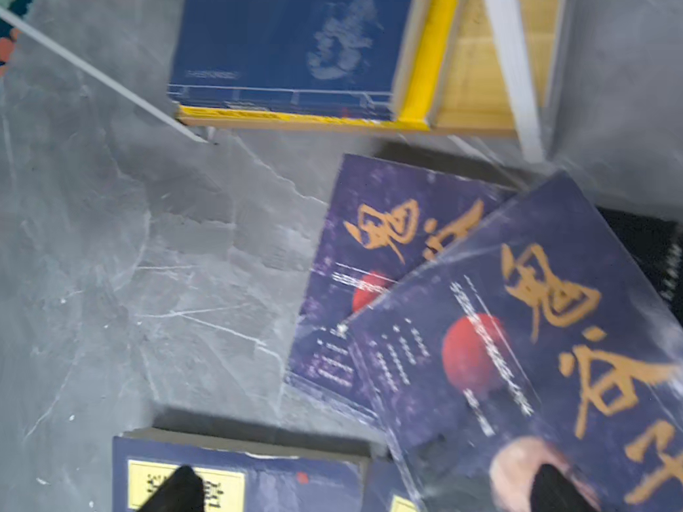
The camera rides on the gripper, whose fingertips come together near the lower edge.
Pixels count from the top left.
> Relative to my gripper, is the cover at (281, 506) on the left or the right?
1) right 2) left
2)
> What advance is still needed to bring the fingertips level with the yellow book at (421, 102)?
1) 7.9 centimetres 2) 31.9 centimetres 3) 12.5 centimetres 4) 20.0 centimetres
4)
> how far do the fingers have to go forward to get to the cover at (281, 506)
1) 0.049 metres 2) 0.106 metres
2)
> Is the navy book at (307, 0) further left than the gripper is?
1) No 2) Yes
2)
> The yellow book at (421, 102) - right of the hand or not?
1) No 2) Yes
2)
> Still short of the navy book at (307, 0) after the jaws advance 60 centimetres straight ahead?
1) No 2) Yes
1)
